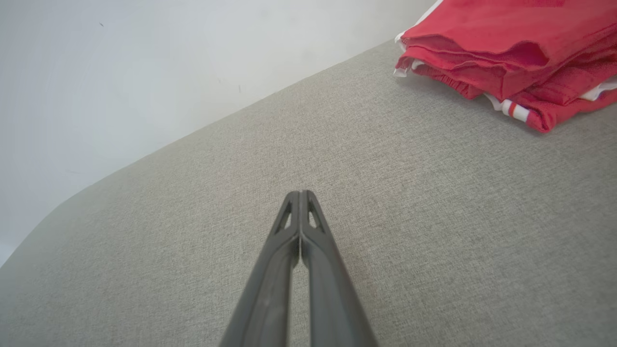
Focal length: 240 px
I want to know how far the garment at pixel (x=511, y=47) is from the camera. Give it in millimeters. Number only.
143

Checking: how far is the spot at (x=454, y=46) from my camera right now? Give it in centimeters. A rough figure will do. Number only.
18

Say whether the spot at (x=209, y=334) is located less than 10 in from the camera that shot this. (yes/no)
yes

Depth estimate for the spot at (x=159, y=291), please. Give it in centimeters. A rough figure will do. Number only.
20

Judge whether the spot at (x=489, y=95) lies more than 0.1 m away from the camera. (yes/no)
yes

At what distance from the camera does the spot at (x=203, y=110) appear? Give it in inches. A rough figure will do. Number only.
24

